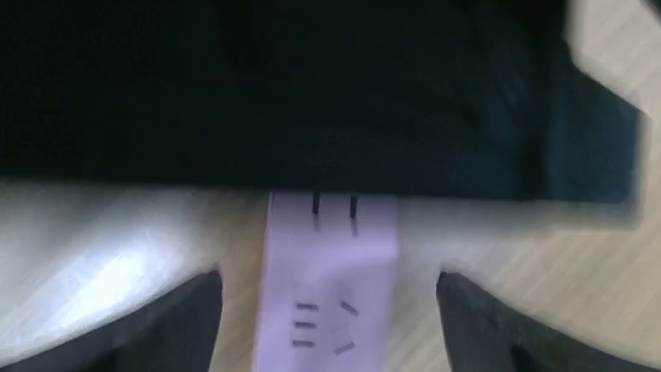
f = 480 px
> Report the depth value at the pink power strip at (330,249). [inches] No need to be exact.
Approx. 6 inches.
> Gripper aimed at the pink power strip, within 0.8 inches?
Yes.
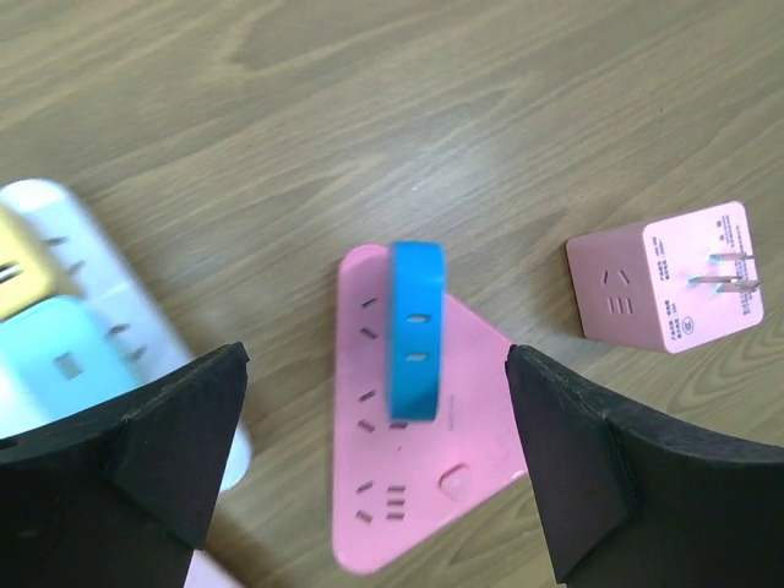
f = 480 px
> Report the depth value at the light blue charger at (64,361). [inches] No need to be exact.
Approx. 6 inches.
